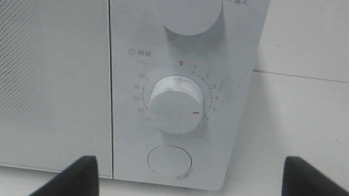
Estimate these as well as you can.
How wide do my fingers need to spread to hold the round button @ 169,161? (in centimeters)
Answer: 3.5 centimeters
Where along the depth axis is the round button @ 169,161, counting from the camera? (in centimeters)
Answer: 26.2 centimeters
